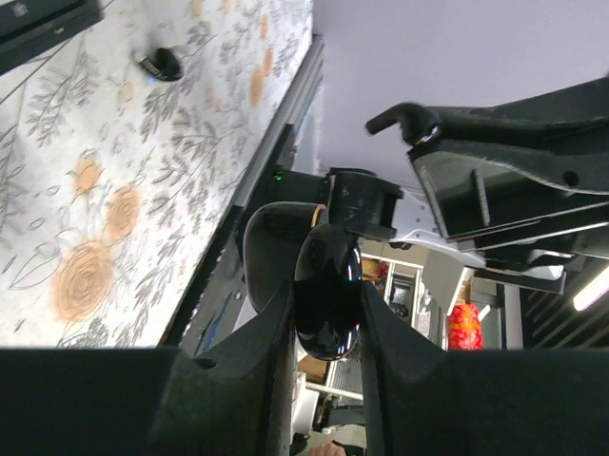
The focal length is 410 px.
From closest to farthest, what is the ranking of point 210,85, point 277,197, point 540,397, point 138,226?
point 540,397 < point 138,226 < point 210,85 < point 277,197

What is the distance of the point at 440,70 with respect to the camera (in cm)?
65.8

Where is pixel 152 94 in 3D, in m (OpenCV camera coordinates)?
(-0.085, -0.075, 0.238)

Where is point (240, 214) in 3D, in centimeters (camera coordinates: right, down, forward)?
(-6.4, -1.4, 42.3)

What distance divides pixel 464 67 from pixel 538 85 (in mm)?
122

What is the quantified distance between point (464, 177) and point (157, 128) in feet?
0.583

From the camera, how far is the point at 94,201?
20.8 centimetres

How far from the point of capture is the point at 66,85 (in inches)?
6.91

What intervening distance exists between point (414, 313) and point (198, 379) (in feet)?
14.101

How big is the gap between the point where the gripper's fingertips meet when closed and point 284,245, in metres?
0.022

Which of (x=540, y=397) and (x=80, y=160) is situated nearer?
(x=540, y=397)

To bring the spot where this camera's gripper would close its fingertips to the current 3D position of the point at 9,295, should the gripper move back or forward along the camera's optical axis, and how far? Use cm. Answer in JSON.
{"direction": "forward", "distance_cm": 2.1}

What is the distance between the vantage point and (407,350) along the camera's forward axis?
0.264 ft

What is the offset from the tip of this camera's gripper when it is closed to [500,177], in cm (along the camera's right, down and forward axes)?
(7.8, -4.3, 2.9)

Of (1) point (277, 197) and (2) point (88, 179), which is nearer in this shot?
(2) point (88, 179)

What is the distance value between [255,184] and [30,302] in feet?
0.939

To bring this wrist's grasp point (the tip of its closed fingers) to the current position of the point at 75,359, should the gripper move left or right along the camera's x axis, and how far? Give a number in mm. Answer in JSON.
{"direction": "left", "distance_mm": 29}

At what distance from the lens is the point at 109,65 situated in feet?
0.653

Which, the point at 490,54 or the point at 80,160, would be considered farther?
the point at 490,54

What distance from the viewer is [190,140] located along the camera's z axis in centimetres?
29.3

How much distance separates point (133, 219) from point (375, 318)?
18.6cm

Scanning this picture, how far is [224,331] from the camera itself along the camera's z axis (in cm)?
44.0

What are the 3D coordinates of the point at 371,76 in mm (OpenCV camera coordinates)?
(117, -262, 699)

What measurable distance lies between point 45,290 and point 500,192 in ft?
0.699

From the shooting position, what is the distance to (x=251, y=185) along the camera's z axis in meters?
0.441

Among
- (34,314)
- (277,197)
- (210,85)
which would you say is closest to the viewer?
(34,314)

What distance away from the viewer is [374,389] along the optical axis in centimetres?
9.3
